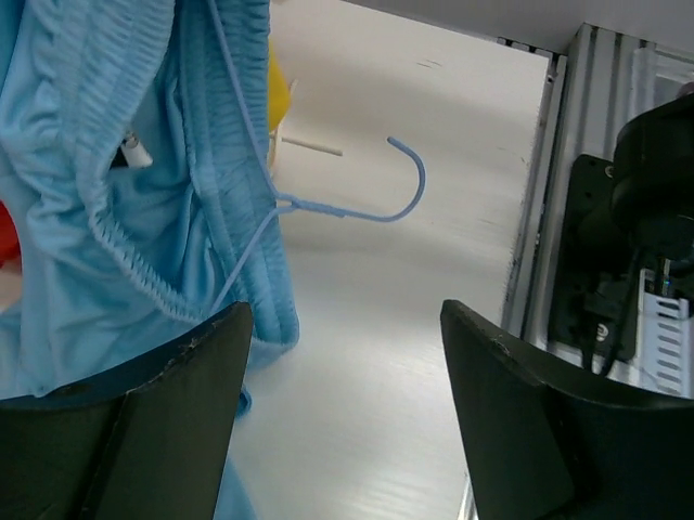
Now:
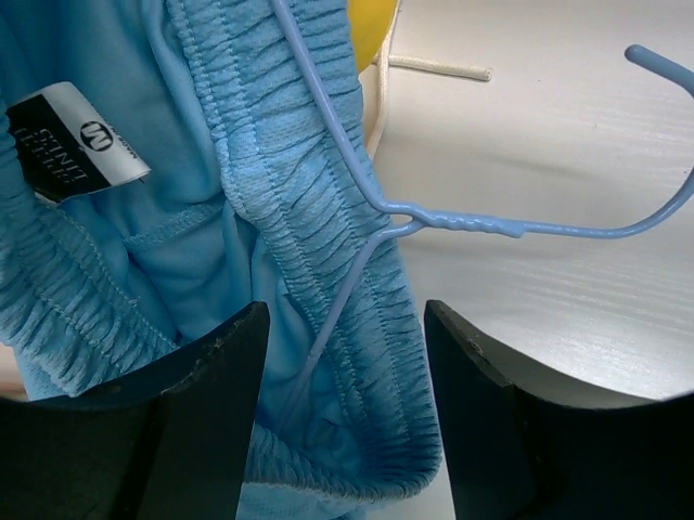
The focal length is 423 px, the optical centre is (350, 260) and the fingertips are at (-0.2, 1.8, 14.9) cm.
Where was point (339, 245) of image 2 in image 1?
[247, 218]
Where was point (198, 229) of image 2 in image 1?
[159, 205]
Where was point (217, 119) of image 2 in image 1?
[192, 142]
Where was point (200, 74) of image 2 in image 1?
[188, 119]
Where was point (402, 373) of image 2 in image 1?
[277, 293]
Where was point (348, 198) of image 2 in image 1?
[255, 193]
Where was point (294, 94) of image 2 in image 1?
[236, 138]
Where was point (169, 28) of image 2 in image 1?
[176, 94]
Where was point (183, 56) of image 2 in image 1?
[181, 108]
